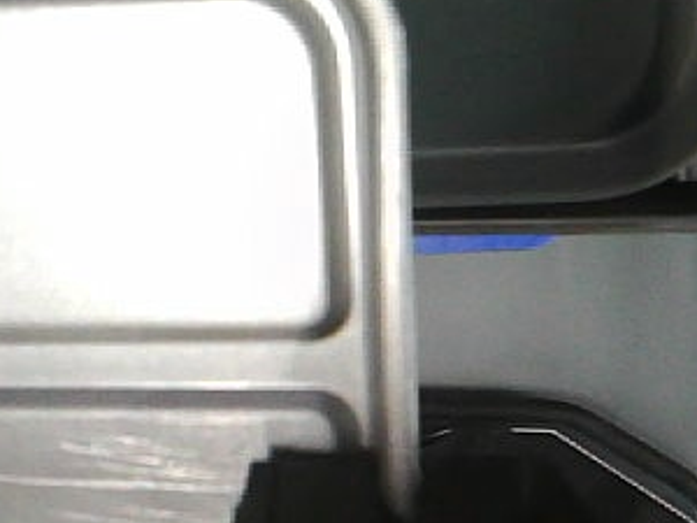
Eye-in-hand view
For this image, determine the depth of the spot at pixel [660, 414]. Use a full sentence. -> The spot at pixel [660, 414] lies at roughly 971 mm from the camera.
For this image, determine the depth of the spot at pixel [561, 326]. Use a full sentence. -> The spot at pixel [561, 326] lies at roughly 1010 mm from the camera.
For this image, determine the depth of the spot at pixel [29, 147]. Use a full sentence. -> The spot at pixel [29, 147] lies at roughly 134 mm from the camera.
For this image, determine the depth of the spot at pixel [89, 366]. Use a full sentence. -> The spot at pixel [89, 366] lies at roughly 138 mm from the camera.
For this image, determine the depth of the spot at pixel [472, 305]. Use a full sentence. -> The spot at pixel [472, 305] lies at roughly 1019 mm from the camera.
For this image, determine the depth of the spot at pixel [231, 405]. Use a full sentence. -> The spot at pixel [231, 405] lies at roughly 136 mm from the camera.
